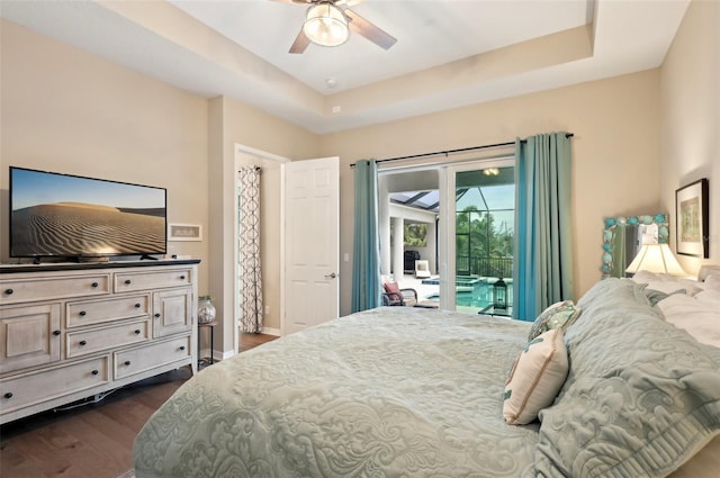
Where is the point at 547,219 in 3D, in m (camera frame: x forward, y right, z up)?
(3.53, 1.84, 0.19)

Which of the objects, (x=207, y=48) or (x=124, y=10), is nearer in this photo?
(x=124, y=10)

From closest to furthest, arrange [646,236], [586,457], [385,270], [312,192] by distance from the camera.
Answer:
1. [586,457]
2. [646,236]
3. [312,192]
4. [385,270]

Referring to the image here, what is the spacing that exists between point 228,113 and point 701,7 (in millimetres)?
3819

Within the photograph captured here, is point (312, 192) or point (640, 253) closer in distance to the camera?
point (640, 253)

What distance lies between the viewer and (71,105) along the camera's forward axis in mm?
2863

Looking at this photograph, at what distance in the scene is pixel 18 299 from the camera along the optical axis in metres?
2.20

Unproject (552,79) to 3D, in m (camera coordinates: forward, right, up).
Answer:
(3.42, 1.84, 1.52)

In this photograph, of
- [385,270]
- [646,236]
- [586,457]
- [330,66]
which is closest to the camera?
[586,457]

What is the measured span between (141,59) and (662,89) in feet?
14.8

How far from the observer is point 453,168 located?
4230 millimetres

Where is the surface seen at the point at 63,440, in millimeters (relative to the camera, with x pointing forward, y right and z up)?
(2234, -1842, -1252)

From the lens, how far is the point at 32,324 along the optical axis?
2.25 metres

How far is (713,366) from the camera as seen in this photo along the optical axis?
2.36 ft

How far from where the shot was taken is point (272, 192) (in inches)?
199

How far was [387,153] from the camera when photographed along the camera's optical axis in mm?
4602

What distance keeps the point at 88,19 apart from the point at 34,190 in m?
1.24

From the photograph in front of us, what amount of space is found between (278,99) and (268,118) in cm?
50

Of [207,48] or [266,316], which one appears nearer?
[207,48]

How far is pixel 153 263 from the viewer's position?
289 centimetres

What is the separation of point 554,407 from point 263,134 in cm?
410

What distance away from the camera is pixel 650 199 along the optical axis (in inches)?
128

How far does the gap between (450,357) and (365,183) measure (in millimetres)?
3227
